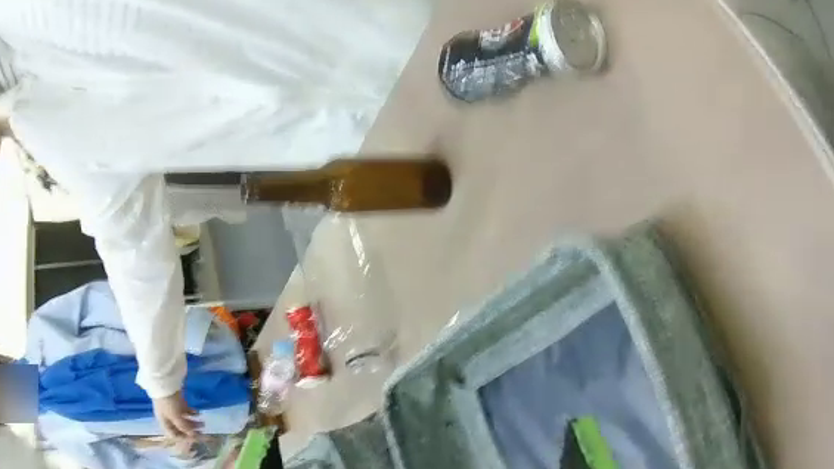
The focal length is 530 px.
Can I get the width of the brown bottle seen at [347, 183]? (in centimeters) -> around 4.4 cm
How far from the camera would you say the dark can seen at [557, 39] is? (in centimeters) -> around 30.0 cm
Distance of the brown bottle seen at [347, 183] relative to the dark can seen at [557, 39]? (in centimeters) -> around 21.4 cm
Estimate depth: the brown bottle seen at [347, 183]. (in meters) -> around 0.442 m
